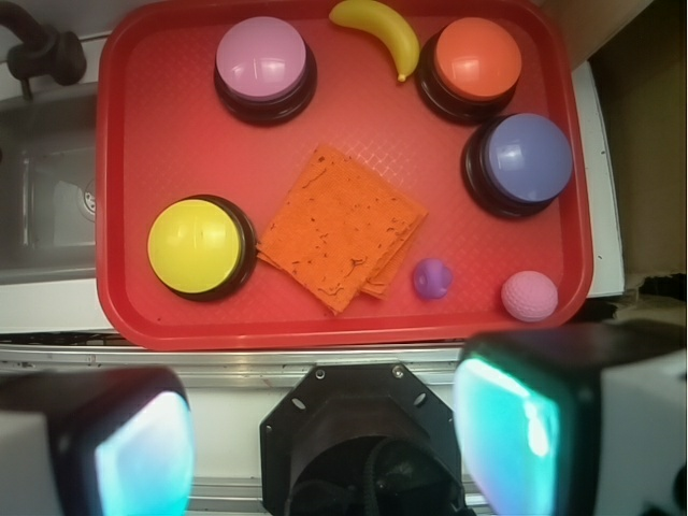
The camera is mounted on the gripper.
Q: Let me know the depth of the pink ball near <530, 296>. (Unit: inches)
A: 10.2 in
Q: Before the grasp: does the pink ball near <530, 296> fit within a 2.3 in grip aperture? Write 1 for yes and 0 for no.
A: 1
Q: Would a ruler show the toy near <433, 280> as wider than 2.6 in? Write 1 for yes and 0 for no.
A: 0
